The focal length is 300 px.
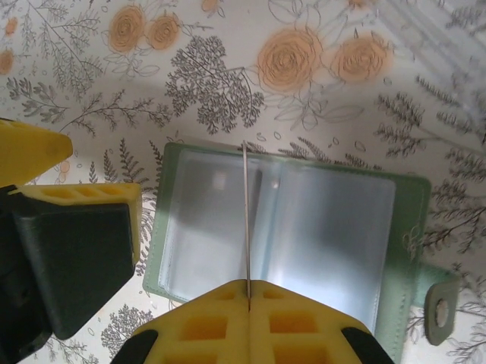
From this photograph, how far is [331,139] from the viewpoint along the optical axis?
166 mm

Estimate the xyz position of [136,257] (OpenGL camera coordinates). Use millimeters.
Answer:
(-50, -35, -136)

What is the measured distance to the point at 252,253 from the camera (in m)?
0.179

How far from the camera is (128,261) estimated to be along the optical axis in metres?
0.130

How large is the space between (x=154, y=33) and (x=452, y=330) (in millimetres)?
264

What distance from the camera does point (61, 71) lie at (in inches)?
10.78

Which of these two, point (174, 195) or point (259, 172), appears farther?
point (174, 195)

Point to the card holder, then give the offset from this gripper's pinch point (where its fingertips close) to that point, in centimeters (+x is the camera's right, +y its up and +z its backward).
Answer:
(334,228), offset (4.7, 1.0, -6.8)

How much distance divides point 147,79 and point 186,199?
101mm

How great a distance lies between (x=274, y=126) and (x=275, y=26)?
0.213 ft

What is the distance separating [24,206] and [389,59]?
0.577 feet

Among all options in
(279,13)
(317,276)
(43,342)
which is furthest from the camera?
(279,13)

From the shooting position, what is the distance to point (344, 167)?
0.162 meters

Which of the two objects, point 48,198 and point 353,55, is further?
point 353,55

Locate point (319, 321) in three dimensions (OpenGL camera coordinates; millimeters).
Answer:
(17, -31, -66)

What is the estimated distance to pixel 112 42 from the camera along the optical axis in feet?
0.811

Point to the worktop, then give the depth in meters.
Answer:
[92,91], 0.253 meters

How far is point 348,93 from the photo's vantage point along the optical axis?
0.537 ft

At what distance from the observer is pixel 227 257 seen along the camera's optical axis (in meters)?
0.186

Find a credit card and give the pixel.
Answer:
(246, 220)
